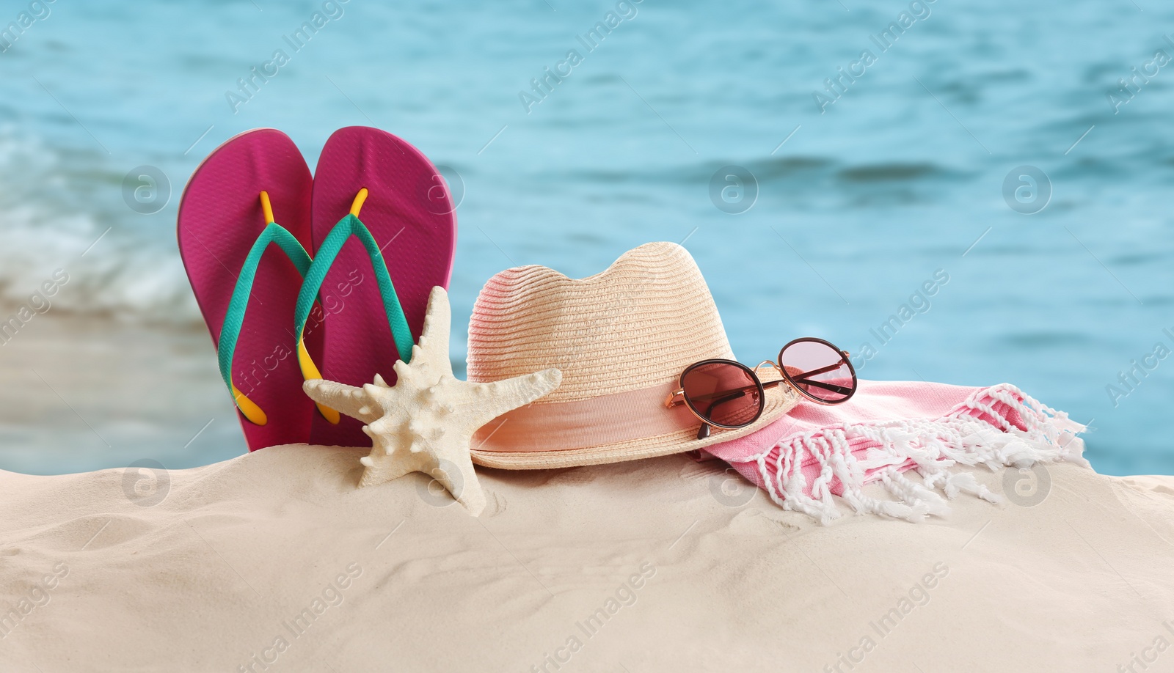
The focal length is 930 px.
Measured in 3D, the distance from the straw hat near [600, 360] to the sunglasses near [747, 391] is 4in.
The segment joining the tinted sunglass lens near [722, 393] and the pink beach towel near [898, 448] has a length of 5in.
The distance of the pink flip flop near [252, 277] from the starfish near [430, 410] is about 7in.
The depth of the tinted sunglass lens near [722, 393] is 25in.
